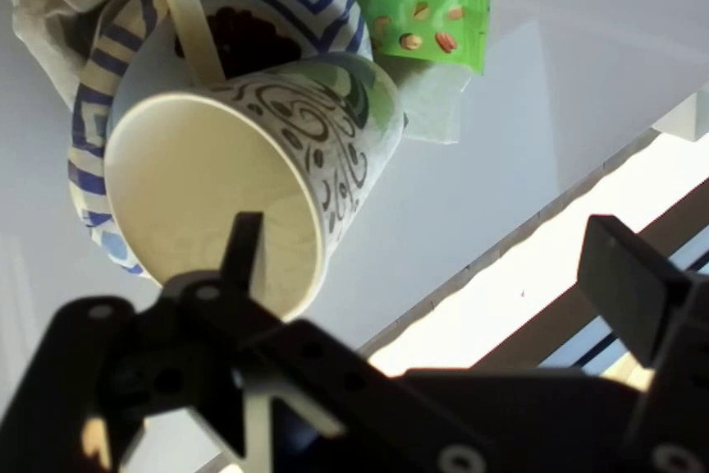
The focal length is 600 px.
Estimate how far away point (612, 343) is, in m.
0.69
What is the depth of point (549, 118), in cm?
52.8
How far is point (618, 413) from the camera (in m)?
0.09
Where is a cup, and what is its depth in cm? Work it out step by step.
Pixel: (250, 126)
Endpoints: (139, 103), (351, 219)
Apparent span = sqrt((351 - 139)**2 + (219 - 103)**2) = 242 px
Physical span ~ 7.7 cm
Distance from the camera = focal length * physical span / apparent span = 600 * 7.7 / 242 = 19.1 cm
